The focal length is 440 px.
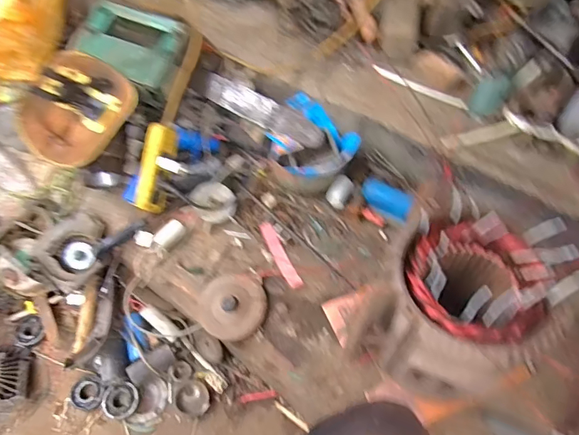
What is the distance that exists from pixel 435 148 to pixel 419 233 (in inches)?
13.57

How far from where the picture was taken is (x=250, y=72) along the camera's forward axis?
1137mm

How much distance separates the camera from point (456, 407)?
2.574ft

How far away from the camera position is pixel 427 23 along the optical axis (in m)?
1.086

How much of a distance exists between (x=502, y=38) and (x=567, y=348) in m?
0.716

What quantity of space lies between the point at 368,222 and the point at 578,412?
0.543 metres

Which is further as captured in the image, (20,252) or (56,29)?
(56,29)

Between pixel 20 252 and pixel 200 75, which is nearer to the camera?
pixel 20 252

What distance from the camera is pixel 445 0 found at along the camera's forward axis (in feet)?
3.513

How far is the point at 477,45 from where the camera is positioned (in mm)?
1097

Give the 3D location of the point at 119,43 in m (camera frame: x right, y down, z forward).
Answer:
(-0.405, -0.407, 1.067)

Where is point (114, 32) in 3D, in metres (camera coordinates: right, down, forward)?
(-0.451, -0.469, 1.156)

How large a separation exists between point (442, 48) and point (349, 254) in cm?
53.7

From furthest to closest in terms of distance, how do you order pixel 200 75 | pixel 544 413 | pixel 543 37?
pixel 200 75 > pixel 543 37 > pixel 544 413

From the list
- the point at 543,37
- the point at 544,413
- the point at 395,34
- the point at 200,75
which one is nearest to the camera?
the point at 544,413

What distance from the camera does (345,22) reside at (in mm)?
1081

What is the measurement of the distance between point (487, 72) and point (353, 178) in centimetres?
36.7

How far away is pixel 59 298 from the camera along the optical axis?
1068 millimetres

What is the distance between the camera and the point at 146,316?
0.999 meters

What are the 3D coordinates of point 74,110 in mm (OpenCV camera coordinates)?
(-481, -235, 990)

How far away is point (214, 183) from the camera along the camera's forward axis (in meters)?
1.020

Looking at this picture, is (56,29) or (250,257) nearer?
(250,257)

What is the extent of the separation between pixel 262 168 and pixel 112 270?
0.443 metres
